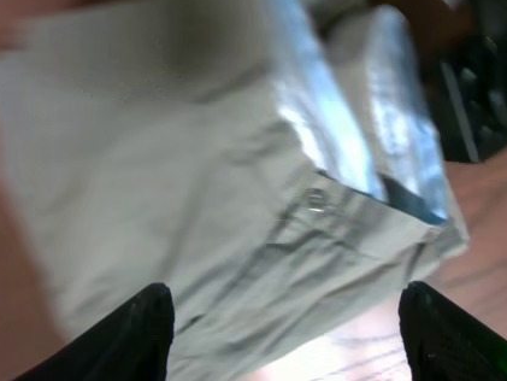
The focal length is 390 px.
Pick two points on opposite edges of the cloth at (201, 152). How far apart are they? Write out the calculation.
Actual size: about 28.9 cm
Endpoints: (125, 0), (297, 345)
Apparent size = sqrt((297 - 125)^2 + (345 - 0)^2) = 385 px
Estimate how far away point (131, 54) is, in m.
0.29
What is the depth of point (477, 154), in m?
0.21
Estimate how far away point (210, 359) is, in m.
0.28
